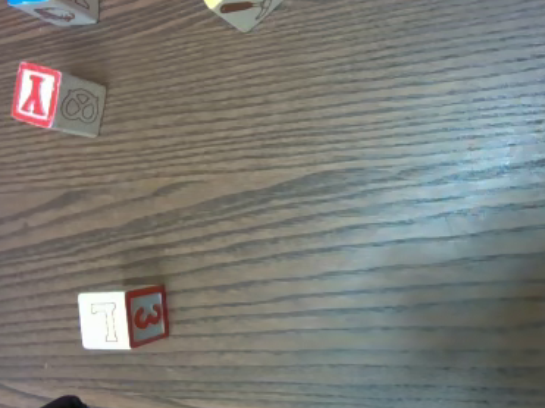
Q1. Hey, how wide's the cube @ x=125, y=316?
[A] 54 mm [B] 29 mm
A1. [B]

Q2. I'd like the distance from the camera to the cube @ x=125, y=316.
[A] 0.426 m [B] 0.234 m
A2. [B]

